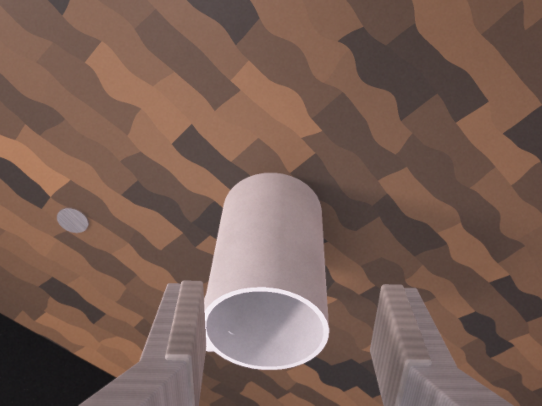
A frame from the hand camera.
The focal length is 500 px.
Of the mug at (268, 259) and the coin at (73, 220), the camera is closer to the mug.
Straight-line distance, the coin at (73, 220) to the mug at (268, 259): 0.18 m.
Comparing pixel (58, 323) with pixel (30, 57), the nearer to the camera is pixel (30, 57).
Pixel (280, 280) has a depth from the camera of 0.27 m.
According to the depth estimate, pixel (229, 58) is 0.30 m from the camera.
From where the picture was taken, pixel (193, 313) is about 0.12 m away.
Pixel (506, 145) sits 0.33 m from the camera.
